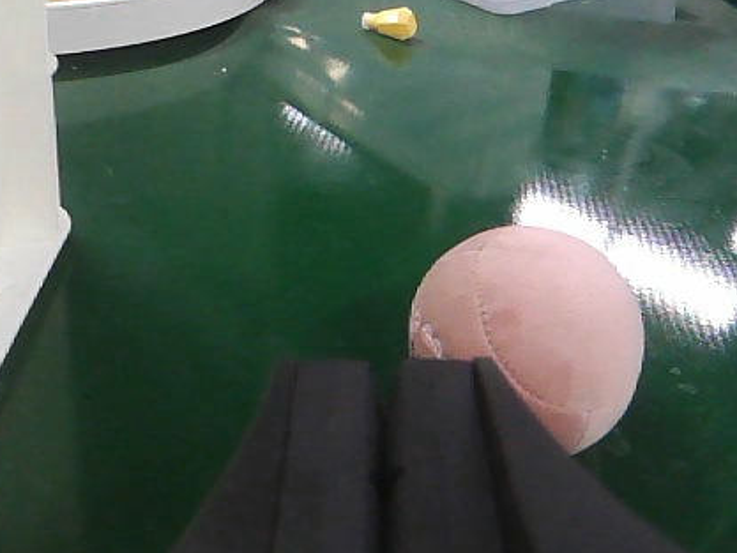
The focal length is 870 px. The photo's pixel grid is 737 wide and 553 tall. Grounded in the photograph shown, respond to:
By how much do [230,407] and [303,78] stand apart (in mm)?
311

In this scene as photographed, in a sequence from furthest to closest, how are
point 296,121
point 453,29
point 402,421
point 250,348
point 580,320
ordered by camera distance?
point 453,29, point 296,121, point 250,348, point 580,320, point 402,421

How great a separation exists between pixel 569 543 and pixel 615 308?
0.22 m

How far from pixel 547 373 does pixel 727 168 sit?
0.34 meters

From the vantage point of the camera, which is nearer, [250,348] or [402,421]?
[402,421]

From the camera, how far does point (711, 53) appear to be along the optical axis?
0.71m

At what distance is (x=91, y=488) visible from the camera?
0.29 metres

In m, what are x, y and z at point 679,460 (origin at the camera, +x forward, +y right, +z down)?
(0.326, 0.113, 0.066)

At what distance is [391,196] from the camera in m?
0.47

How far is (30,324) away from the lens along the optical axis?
0.35 metres

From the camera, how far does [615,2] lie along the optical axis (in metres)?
0.80

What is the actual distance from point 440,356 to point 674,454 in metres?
0.11

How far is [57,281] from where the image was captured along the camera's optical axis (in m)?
0.37

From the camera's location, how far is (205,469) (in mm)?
307

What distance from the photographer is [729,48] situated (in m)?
0.73

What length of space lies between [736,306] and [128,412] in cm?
27.9

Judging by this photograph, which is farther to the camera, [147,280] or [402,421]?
[147,280]

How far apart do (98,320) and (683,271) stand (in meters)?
0.28

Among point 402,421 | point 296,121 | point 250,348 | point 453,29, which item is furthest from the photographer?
point 453,29

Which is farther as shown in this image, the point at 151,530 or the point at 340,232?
the point at 340,232

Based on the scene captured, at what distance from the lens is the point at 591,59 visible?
66.8 centimetres

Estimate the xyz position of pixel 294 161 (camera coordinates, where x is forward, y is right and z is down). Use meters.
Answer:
(0.487, -0.042, -0.064)

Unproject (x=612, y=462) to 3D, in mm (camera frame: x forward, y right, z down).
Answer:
(328, 89, 68)
